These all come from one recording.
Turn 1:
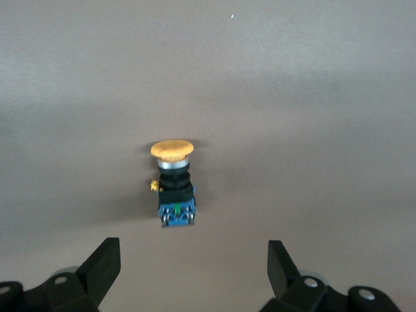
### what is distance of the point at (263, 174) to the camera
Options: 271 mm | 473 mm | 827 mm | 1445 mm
271 mm

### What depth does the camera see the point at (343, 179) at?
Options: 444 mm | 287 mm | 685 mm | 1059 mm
287 mm

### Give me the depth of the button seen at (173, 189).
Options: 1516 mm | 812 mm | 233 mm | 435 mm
233 mm

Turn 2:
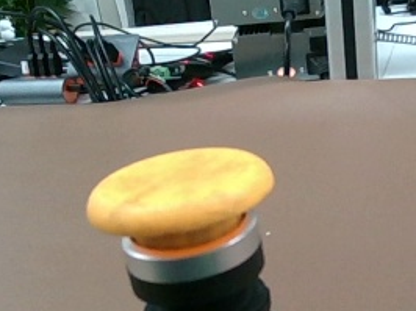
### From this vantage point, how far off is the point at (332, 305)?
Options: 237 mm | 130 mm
237 mm

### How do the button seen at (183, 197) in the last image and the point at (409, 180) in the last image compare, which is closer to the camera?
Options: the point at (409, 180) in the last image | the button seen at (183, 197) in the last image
the button seen at (183, 197) in the last image

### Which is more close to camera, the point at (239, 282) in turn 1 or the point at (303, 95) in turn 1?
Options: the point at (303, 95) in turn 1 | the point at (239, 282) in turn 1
the point at (303, 95) in turn 1

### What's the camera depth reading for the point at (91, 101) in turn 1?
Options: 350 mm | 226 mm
226 mm

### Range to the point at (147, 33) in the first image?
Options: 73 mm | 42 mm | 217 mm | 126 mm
217 mm

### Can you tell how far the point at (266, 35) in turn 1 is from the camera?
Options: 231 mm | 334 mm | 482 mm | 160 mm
231 mm

